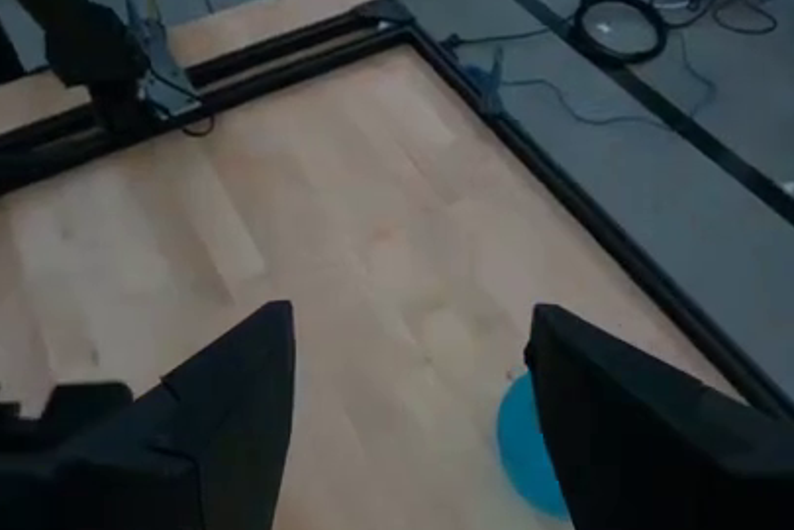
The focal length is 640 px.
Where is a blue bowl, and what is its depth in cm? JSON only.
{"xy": [524, 454], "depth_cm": 51.1}
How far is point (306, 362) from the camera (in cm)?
56.7
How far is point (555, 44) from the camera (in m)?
1.960
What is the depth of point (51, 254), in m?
0.645
